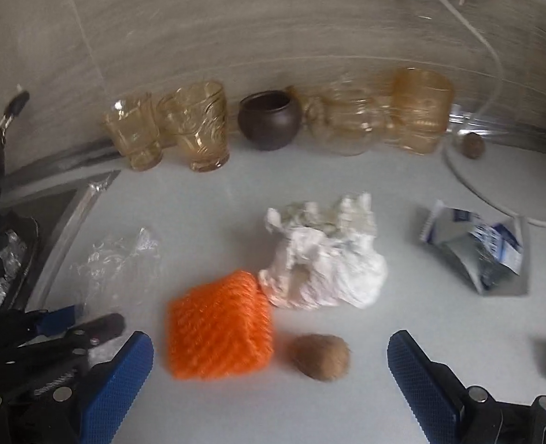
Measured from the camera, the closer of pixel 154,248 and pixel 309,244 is pixel 309,244.
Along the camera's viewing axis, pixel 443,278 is 19 cm out.
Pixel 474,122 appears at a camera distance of 31 cm.
